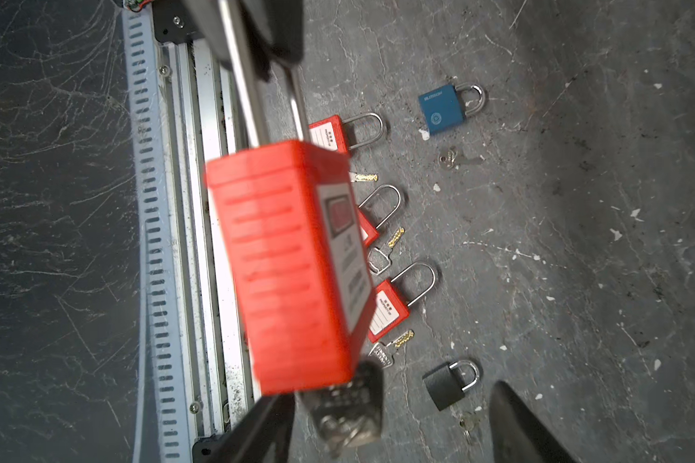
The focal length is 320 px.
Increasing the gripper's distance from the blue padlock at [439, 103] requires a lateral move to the left.
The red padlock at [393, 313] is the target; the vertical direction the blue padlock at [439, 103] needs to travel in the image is down.
